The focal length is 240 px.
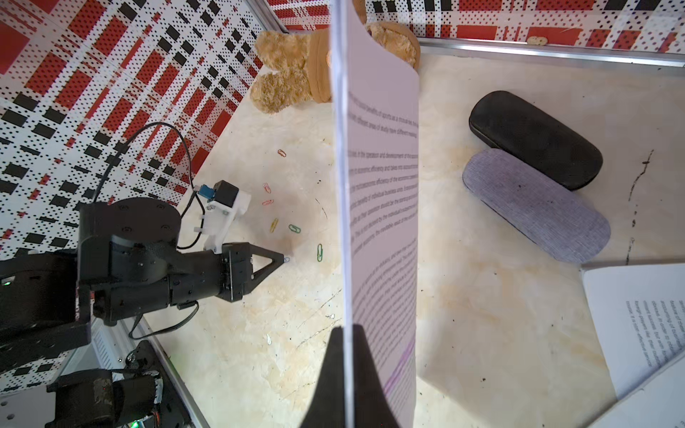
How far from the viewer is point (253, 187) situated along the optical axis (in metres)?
0.515

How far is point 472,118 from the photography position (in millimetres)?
349

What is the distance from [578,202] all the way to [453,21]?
369 mm

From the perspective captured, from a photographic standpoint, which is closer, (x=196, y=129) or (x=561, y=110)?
(x=561, y=110)

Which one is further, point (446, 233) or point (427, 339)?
point (446, 233)

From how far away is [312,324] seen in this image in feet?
1.216

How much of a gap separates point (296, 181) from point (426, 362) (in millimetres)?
351

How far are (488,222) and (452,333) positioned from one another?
0.143 metres

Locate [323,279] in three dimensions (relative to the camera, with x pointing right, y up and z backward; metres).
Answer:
(-0.035, -0.104, -0.387)

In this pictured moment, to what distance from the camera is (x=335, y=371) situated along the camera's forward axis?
7.2 cm

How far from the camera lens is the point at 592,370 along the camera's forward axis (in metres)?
0.243

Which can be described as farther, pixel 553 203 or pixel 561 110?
pixel 561 110

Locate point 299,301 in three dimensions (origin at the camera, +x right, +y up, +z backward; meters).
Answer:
(-0.074, -0.138, -0.391)

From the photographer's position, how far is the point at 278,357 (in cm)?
37.5

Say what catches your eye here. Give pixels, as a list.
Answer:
- document (381, 185)

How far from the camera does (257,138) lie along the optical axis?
0.561m

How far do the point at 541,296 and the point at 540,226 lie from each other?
7.6cm

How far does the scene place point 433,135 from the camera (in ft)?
1.288
